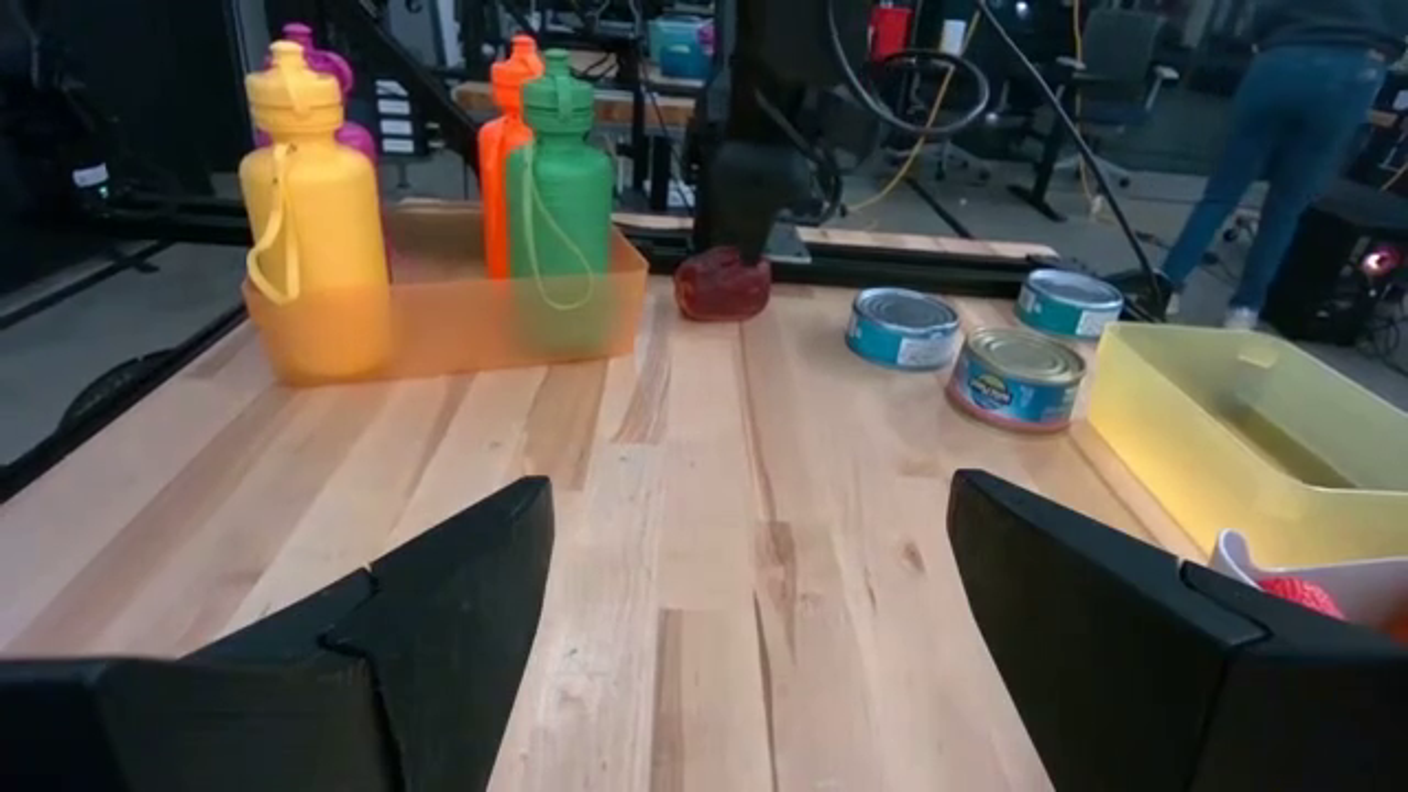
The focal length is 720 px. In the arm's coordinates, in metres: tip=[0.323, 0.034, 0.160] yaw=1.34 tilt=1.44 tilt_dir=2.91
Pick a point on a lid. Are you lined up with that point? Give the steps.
Lid: pixel (559, 97)
Where the gripper would land if lowered straight down: below the image
Error right in the image ≈ -0.102 m
Error up in the image ≈ 0.398 m
Image right, in the arm's axes = (cos(yaw), sin(yaw)) = (cos(1.34), sin(1.34)) = (0.229, 0.973)
Image up, in the arm's axes = (-sin(yaw), cos(yaw)) = (-0.973, 0.229)
Move = error right × image right + error up × image up = -0.102 × (0.229, 0.973) + 0.398 × (-0.973, 0.229) = (-0.411, -0.008) m
Target = tip + move = (0.323, 0.034) + (-0.411, -0.008) = (-0.088, 0.026) m
Length of the move = √((-0.411)² + (-0.008)²) = 0.411 m
Lined up (within 0.02 m)? 0.411 ≥ 0.02, so no
